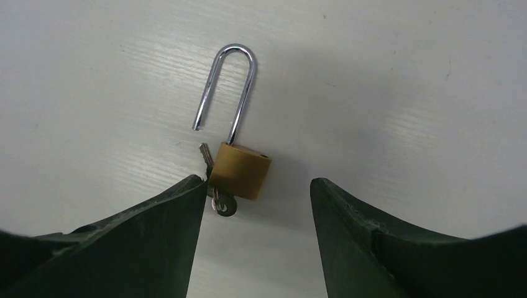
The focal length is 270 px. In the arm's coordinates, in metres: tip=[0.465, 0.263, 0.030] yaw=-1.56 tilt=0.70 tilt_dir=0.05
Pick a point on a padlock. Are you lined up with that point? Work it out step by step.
Padlock: at (240, 169)
Spot straight below the gripper: (257, 180)
Error right in the picture ≈ -0.009 m
Error up in the picture ≈ 0.006 m
Picture right, in the arm's axes = (cos(yaw), sin(yaw)) = (cos(-1.56), sin(-1.56)) = (0.011, -1.000)
Picture up, in the arm's axes = (-sin(yaw), cos(yaw)) = (1.000, 0.011)
Move = error right × picture right + error up × picture up = -0.009 × (0.011, -1.000) + 0.006 × (1.000, 0.011) = (0.006, 0.009) m
Target = tip + move = (0.465, 0.263) + (0.006, 0.009) = (0.471, 0.272) m
Length of the move = √(0.006² + 0.009²) = 0.011 m
Lined up (within 0.02 m)? 0.011 < 0.02, so yes
